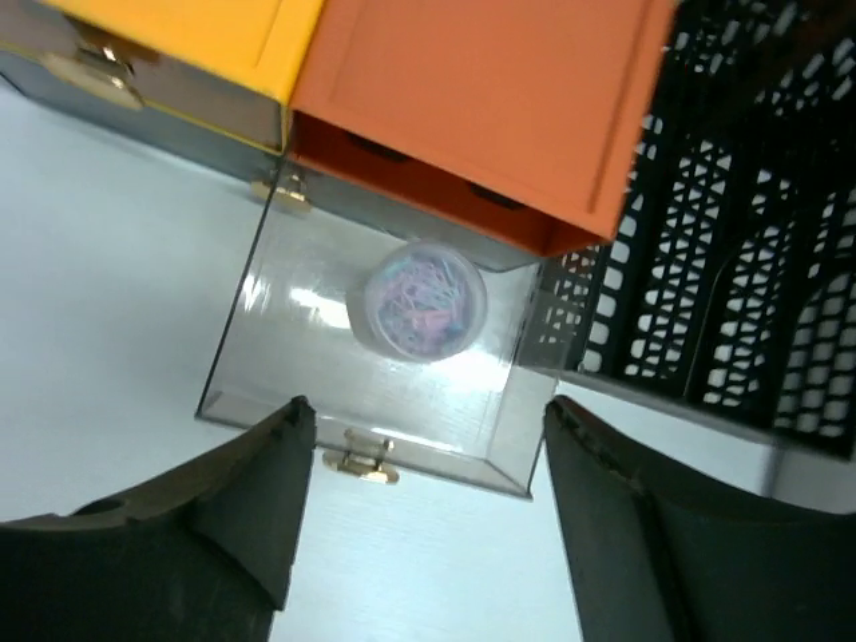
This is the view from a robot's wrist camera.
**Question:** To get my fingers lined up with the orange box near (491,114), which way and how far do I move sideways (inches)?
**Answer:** 1.2 inches to the right

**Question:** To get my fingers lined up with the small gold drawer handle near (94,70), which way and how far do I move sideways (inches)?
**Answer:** 5.5 inches to the left

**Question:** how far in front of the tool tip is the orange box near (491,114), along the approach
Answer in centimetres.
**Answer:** ~15.2 centimetres

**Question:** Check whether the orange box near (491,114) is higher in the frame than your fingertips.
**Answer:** yes

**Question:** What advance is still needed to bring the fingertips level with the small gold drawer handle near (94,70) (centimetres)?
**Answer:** ~14.5 centimetres

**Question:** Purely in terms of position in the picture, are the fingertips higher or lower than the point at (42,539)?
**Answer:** higher

